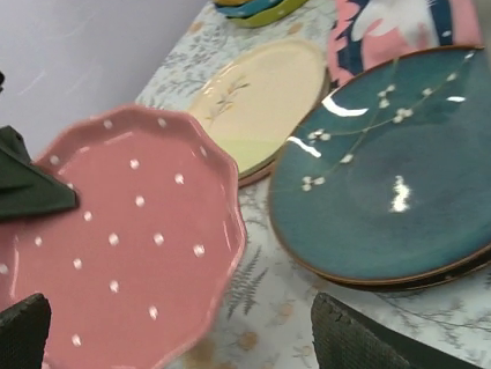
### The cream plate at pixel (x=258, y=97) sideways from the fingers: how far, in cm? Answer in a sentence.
Seen from the wrist camera, the cream plate at pixel (x=258, y=97) is offset from the fingertips by 8.8 cm right.

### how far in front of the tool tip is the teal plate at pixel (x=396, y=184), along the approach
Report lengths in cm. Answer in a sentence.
In the pointing direction, the distance still to close between the jaws and the teal plate at pixel (x=396, y=184) is 18.5 cm.

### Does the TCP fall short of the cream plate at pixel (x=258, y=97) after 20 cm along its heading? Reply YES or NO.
YES.

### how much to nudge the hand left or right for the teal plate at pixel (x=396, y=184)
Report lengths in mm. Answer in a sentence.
The left-right offset of the teal plate at pixel (x=396, y=184) with respect to the end effector is 170 mm right.

